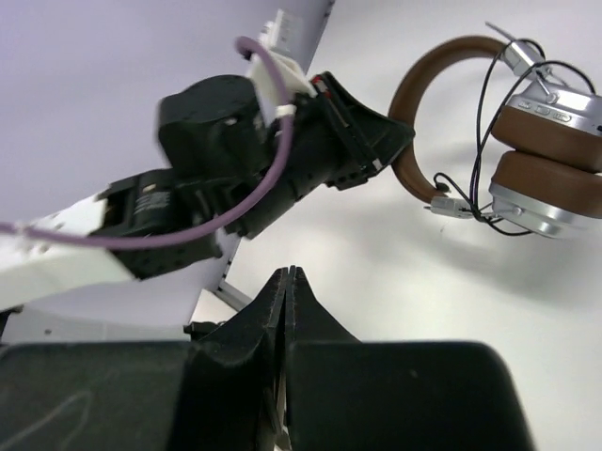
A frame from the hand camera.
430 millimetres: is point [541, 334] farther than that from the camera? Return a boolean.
false

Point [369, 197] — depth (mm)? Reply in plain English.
The distance between the lens and point [369, 197] is 526 millimetres.

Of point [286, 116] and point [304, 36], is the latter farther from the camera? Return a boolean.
true

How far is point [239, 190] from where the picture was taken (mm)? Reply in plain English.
From where the picture was taken, point [239, 190] is about 267 millimetres away.

